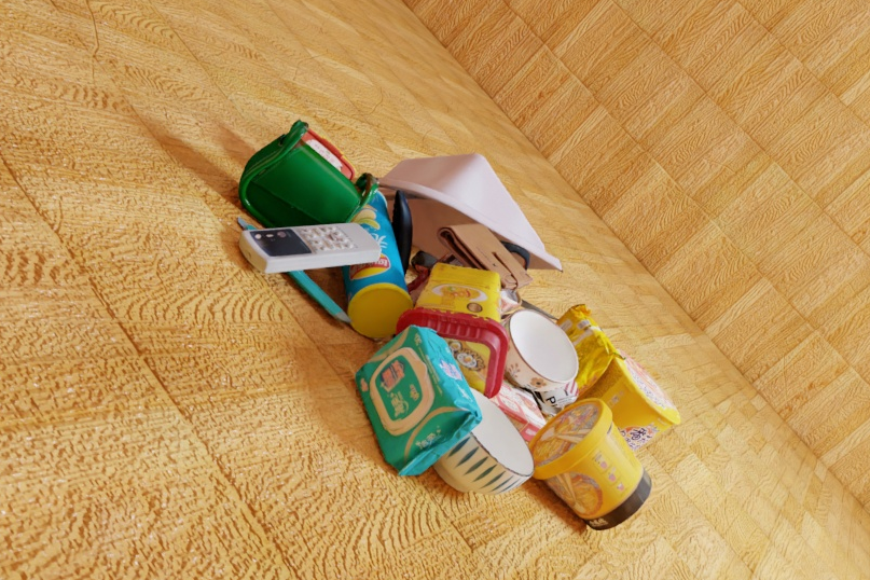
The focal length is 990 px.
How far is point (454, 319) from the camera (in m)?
0.996
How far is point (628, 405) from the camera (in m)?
1.365
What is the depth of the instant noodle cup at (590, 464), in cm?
114.4
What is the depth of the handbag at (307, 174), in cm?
109.8
